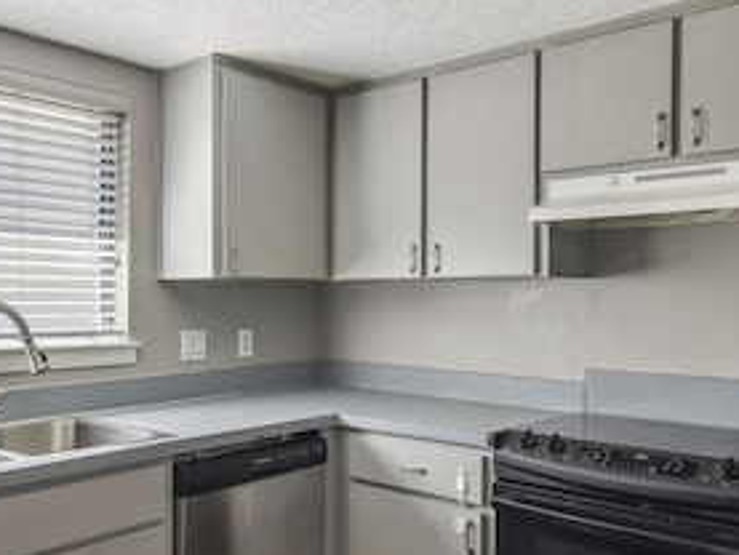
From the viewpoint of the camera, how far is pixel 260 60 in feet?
9.65

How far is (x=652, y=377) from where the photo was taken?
108 inches

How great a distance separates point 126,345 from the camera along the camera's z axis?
2.87 metres

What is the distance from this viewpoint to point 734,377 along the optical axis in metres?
2.60

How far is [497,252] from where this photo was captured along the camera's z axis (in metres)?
2.81

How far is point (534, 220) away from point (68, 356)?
161 centimetres

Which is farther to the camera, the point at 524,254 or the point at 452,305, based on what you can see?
the point at 452,305

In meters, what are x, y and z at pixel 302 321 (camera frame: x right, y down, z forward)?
(-0.31, 0.20, 3.60)

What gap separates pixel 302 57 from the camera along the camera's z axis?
2.91 meters

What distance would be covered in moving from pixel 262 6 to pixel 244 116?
62cm

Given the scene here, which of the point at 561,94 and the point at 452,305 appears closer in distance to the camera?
the point at 561,94

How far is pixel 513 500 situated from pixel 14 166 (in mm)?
1911

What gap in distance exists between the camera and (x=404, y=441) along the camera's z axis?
8.49ft

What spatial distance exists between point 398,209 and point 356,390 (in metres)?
0.84

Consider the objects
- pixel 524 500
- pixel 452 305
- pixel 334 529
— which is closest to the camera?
pixel 524 500

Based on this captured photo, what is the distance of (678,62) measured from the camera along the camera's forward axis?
2441 mm

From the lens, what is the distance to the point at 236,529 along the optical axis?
2.40m

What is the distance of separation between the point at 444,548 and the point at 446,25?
1.63 m

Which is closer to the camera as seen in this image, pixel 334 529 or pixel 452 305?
pixel 334 529

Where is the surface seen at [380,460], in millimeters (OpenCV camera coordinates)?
(28, 596, 2638)

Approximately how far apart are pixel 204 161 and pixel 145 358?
767mm

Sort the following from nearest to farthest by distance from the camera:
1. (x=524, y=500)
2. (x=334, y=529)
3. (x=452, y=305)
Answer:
(x=524, y=500) → (x=334, y=529) → (x=452, y=305)

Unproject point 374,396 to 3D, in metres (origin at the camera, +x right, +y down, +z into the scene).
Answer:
(0.01, 0.48, 3.24)
